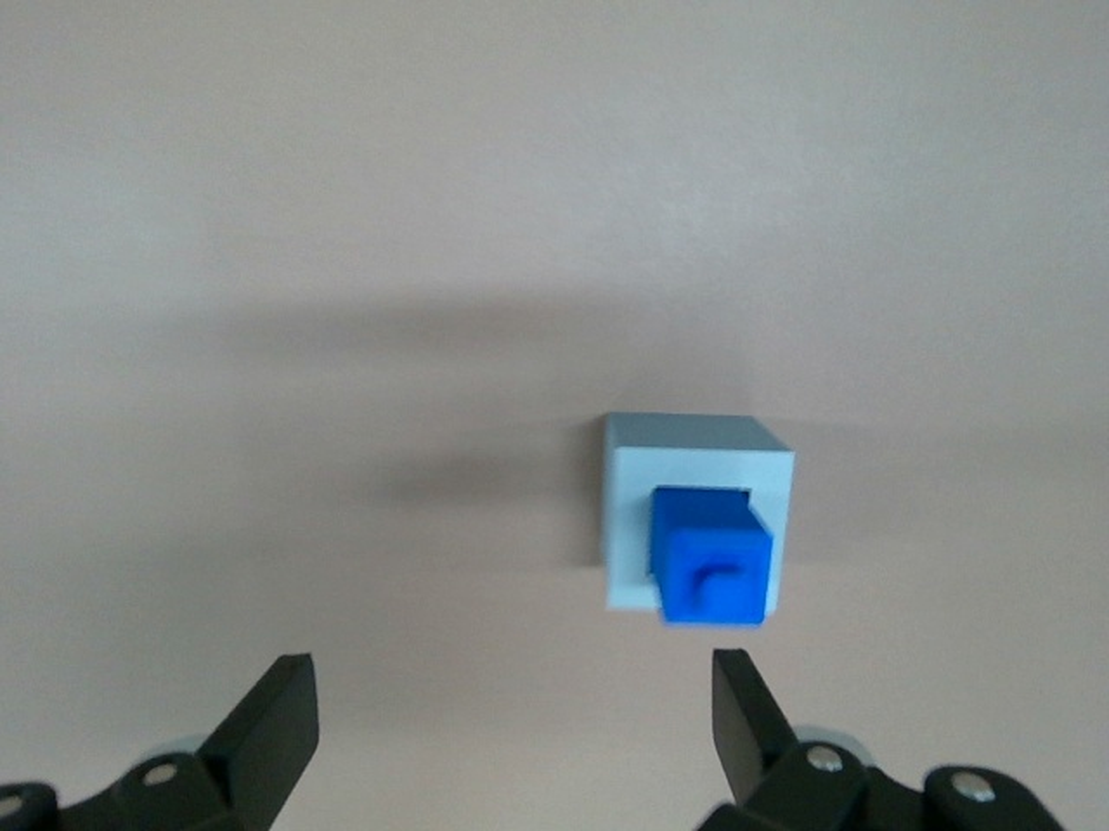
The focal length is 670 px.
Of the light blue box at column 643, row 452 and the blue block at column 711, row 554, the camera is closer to the blue block.
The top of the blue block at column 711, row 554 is 143 mm above the tabletop.
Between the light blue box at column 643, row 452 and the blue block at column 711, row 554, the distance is 69 mm.
